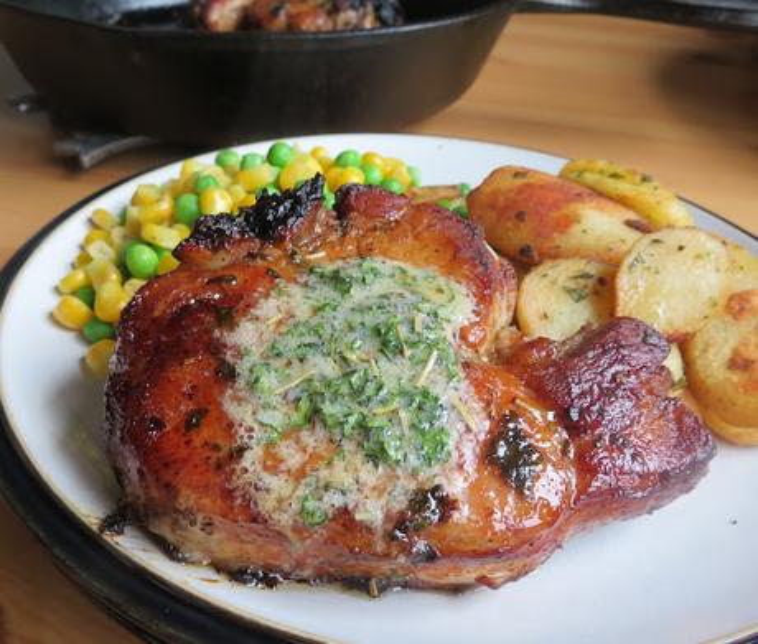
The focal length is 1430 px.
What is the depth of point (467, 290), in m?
0.346
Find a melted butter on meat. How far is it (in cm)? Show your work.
Pixel: (355, 394)
Edge pixels: (282, 526), (417, 269)
Size in the image = sqrt((417 - 282)^2 + (526 - 269)^2) = 290 px
Real size: about 6.3 cm
Distance = focal length * real size / size in the image = 1430 * 6.3 / 290 = 31.1 cm
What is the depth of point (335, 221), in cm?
36.4
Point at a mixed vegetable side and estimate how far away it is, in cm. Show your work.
Pixel: (178, 214)
Edge pixels: (60, 290), (396, 158)
Size in the image = sqrt((396 - 60)^2 + (290 - 158)^2) = 361 px
Real size: about 11.0 cm
Distance = focal length * real size / size in the image = 1430 * 11.0 / 361 = 43.6 cm
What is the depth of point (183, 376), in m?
0.317
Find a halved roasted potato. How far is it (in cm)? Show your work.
Pixel: (551, 218)
Edge pixels: (467, 200), (648, 231)
Size in the image = sqrt((648 - 467)^2 + (231 - 200)^2) = 184 px
Real size: about 5.3 cm
Distance = focal length * real size / size in the image = 1430 * 5.3 / 184 = 41.2 cm
